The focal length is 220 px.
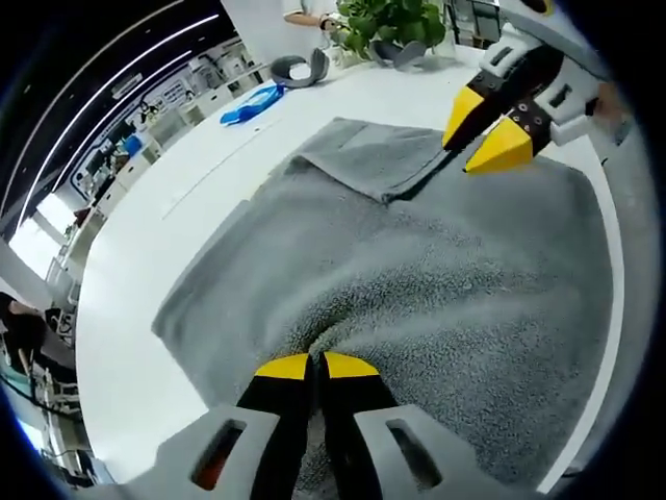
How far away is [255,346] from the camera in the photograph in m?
0.125

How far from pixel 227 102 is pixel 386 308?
2.756 meters

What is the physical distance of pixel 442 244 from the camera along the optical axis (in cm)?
12.9

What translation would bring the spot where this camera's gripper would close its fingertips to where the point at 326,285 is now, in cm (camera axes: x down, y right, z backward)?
(-3.1, 0.3, -1.0)

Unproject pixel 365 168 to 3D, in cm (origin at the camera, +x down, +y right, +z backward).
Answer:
(-7.8, 3.7, -19.0)

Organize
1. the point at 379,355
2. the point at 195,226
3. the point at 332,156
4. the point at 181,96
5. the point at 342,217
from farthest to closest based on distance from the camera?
the point at 181,96 > the point at 195,226 > the point at 332,156 > the point at 342,217 > the point at 379,355

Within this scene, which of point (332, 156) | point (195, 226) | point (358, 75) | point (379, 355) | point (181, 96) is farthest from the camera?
point (181, 96)

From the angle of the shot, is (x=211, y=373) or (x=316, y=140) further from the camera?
(x=316, y=140)

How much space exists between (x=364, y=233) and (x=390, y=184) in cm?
5.3

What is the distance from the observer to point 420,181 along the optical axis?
166 mm

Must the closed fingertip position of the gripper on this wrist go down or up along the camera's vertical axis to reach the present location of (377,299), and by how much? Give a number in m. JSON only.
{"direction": "up", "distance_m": 0.024}

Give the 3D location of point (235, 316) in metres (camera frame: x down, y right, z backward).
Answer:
(0.044, -0.064, -0.143)

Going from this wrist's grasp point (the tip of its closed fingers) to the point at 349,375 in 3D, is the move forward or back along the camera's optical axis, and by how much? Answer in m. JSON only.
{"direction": "back", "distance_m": 0.044}

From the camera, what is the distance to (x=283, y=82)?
18.53 inches

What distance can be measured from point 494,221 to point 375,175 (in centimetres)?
10.8

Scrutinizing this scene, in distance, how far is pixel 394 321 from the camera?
11.4 centimetres

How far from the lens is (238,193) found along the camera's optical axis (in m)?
0.244

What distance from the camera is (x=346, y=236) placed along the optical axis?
0.155m

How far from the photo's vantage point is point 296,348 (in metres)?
0.117

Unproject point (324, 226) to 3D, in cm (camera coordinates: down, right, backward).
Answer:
(-2.0, -0.1, -16.5)

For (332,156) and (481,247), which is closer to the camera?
(481,247)

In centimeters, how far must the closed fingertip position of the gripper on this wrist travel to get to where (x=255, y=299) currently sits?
5.5

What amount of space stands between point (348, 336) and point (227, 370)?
0.084m

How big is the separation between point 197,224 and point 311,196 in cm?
15.8

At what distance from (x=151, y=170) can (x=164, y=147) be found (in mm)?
1837

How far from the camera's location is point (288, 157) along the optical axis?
24.5 centimetres

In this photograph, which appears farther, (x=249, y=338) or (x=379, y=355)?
(x=249, y=338)
